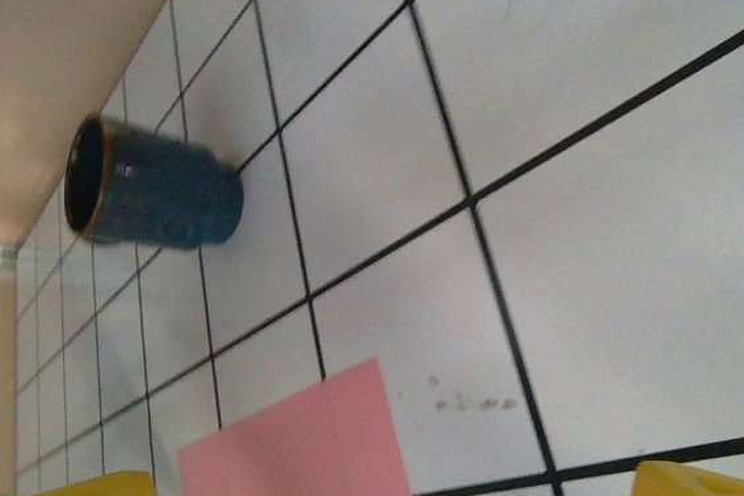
Depth estimate for the mug at x=158, y=183, please. Reply in plain English.
Somewhere near 10.4 inches.
For a two-finger grasp, how wide is the mug at x=158, y=183? Reply in plain English.
Around 2.4 inches across.
